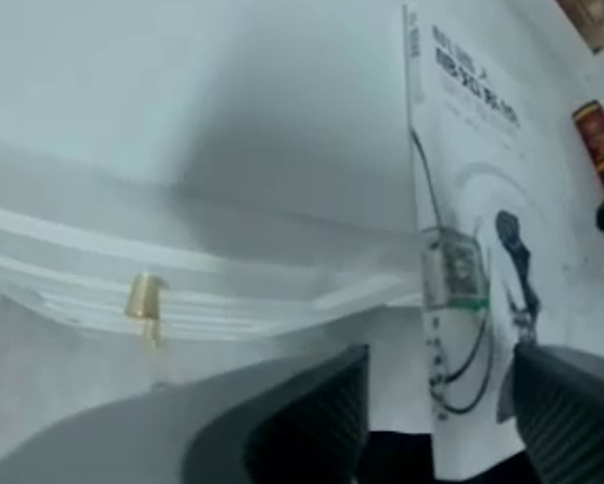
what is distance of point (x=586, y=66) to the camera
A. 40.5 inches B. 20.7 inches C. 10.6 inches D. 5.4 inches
B. 20.7 inches
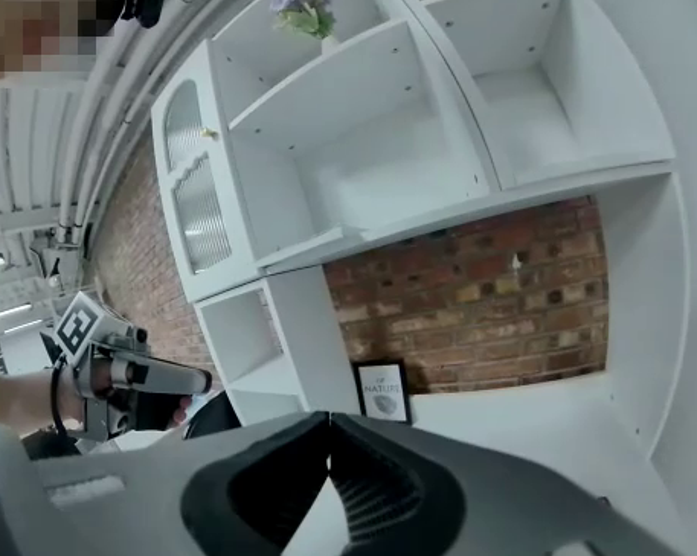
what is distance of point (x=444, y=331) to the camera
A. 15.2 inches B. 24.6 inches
B. 24.6 inches
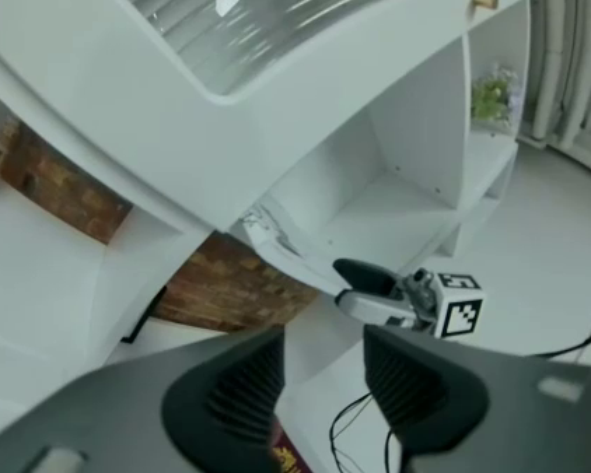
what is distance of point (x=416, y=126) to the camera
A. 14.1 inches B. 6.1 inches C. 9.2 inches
A. 14.1 inches
